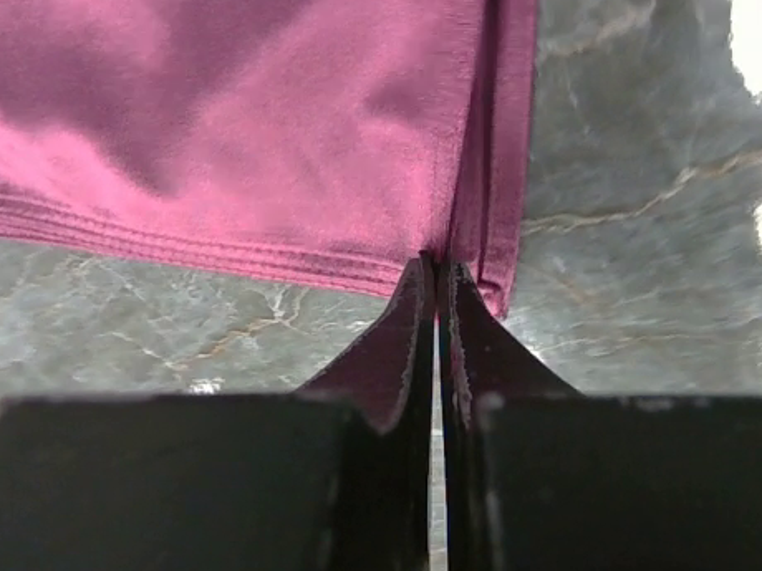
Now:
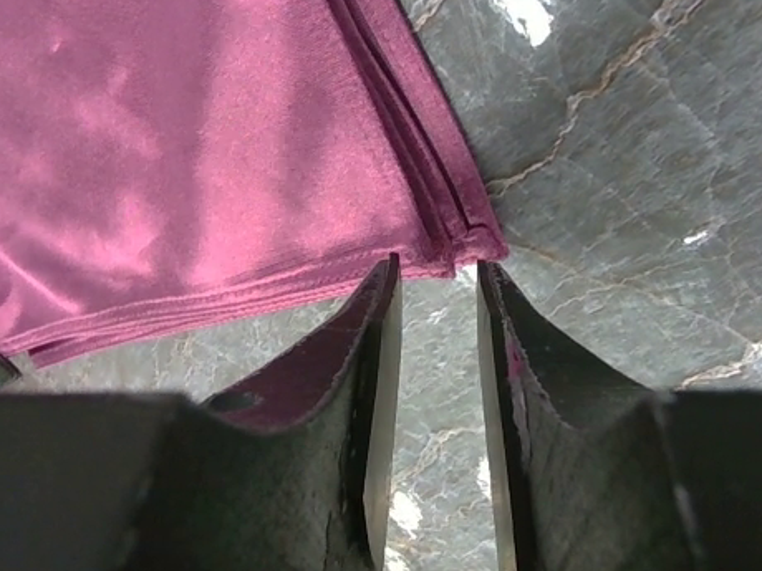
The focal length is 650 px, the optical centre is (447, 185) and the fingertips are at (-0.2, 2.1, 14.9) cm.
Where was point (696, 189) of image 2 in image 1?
[751, 282]
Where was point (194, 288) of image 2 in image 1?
[132, 220]
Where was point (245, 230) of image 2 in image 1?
[238, 189]
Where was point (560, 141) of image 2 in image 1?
[654, 203]
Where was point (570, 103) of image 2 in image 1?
[682, 174]
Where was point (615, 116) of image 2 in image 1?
[716, 200]
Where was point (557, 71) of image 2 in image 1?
[686, 143]
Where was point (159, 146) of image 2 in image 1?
[168, 63]
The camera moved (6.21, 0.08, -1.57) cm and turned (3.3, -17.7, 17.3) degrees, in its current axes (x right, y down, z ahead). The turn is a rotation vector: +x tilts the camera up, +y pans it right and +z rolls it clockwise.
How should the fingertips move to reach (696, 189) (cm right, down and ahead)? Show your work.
In image 1: (751, 282)
Lens distortion: small
With the camera's turn undone = (751, 282) rotated by (-3.3, 17.7, -17.3) degrees = (1076, 194)
Disparity in x = 1076 − 696 = 380 px
Pixels from centre = 1076 − 447 = 629 px
Depth = (focal length × move right − pixels from centre × move ahead) / disparity = (650 × 6.21 − 629 × (-1.57)) / 380 = (4036.5 − (-987.53)) / 380 = 5024.03 / 380 = 13.2 cm
Right of the camera = (x − centre x) × depth / focal length = (696 − 447) × 13.2 / 650 = 5.1 cm
Down from the camera = (y − centre y) × depth / focal length = (189 − 185) × 13.2 / 650 = 0.1 cm
From the fingertips = (right, down, depth) − fingertips = (5.1, 0.1, 13.2) − (-0.2, 2.1, 14.9) = (5.3, -2.0, -1.7) cm
Between the fingers? no
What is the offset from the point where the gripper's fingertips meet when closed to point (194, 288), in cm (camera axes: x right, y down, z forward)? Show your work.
In image 1: (132, 220)
Lens distortion: small
With the camera's turn undone = (132, 220) rotated by (-3.3, 17.7, -17.3) degrees = (377, 309)
Disparity in x = 377 − 194 = 183 px
Pixels from centre = 377 − 447 = -70 px
Depth = (focal length × move right − pixels from centre × move ahead) / disparity = (650 × 6.21 − (-70) × (-1.57)) / 183 = (4036.5 − 109.9) / 183 = 3926.6 / 183 = 21.5 cm
Right of the camera = (x − centre x) × depth / focal length = (194 − 447) × 21.5 / 650 = -8.4 cm
Down from the camera = (y − centre y) × depth / focal length = (288 − 185) × 21.5 / 650 = 3.4 cm
From the fingertips = (right, down, depth) − fingertips = (-8.4, 3.4, 21.5) − (-0.2, 2.1, 14.9) = (-8.2, 1.3, 6.6) cm
Between the fingers? no
